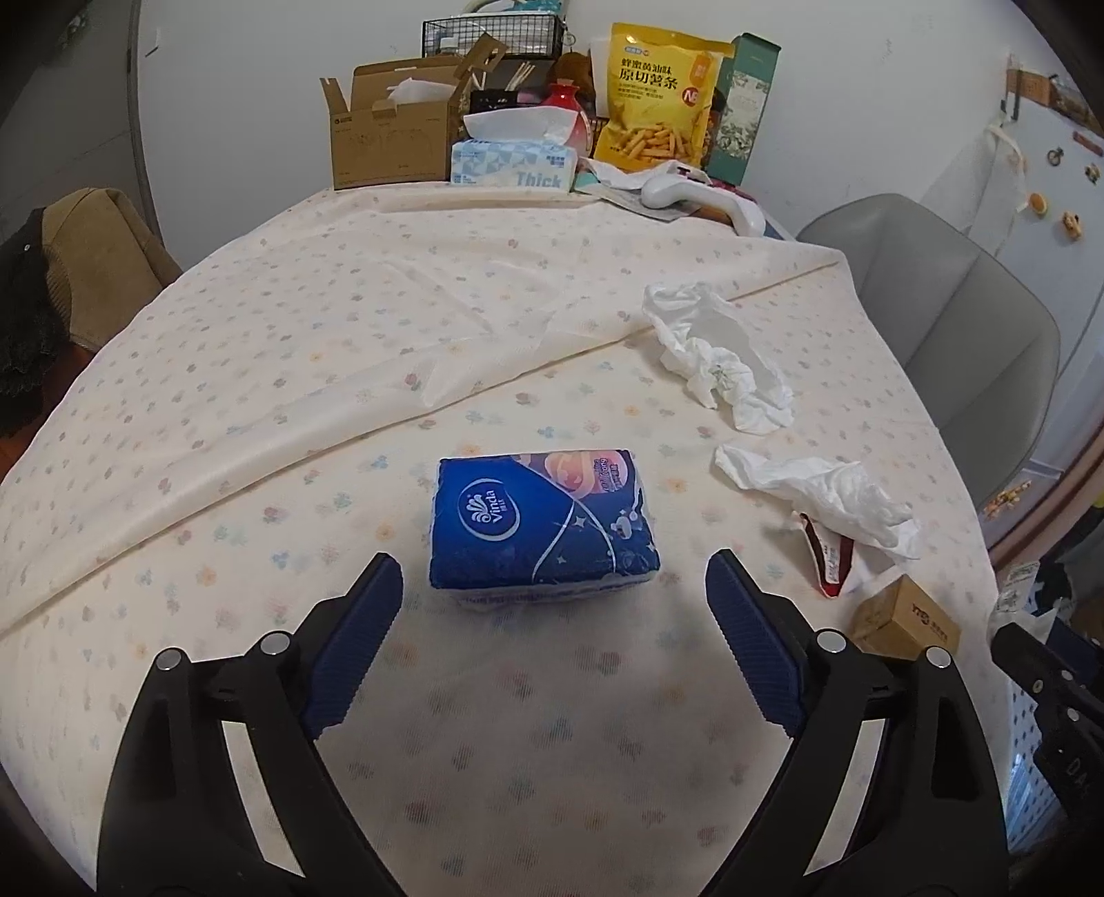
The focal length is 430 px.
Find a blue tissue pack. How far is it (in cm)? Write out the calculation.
Pixel: (542, 528)
Endpoints: (429, 532), (646, 517)
Size in the image = √((646 − 429)² + (532 − 517)²) = 218 px
True size ≈ 7.3 cm
Depth = focal length × true size / size in the image = 430 × 7.3 / 218 = 14.4 cm
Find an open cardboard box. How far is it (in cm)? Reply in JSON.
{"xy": [387, 135], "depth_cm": 40.1}
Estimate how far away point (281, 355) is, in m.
0.209
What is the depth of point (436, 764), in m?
0.098
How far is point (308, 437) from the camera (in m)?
0.161
